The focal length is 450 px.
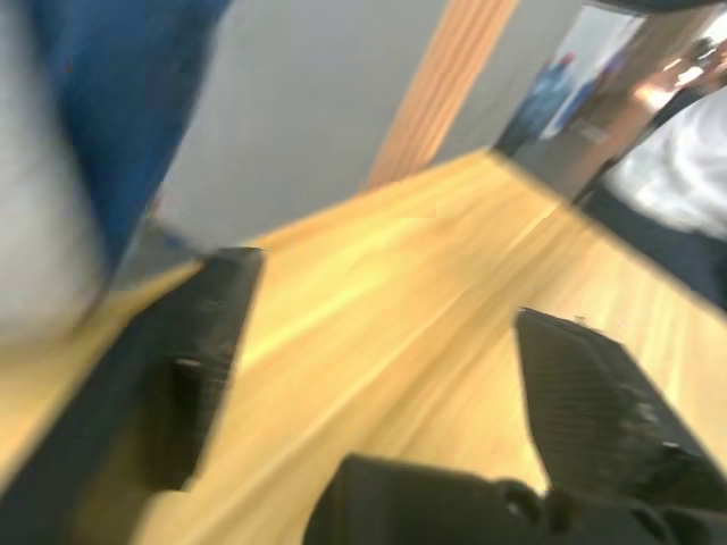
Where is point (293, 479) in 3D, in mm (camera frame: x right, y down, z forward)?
(-28, 84, 180)

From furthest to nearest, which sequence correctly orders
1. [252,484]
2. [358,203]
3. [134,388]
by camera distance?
[358,203], [252,484], [134,388]

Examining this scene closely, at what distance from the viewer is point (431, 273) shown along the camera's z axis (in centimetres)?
30.5

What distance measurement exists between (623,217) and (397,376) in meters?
0.929

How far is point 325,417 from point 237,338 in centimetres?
13.8

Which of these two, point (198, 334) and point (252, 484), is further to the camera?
point (252, 484)

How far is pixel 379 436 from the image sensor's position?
203 mm

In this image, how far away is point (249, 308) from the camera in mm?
91

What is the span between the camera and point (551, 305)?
11.77 inches

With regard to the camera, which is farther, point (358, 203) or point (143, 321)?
point (358, 203)

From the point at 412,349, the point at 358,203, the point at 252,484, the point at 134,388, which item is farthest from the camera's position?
the point at 358,203

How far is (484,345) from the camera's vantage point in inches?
10.14

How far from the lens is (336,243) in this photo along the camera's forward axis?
0.311m

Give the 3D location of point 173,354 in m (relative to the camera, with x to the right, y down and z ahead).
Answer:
(-0.028, 0.012, 0.066)

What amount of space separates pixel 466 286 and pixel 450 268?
20 millimetres

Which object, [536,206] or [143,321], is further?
[536,206]

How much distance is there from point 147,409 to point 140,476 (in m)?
0.012

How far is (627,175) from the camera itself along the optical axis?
37.62 inches

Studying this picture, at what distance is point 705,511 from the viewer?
0.063 meters

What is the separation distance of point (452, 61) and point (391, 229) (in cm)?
15.3

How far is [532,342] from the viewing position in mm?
100

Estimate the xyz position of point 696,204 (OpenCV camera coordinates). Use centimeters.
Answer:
(66.8, -13.3, 88.9)

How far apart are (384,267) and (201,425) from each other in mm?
235
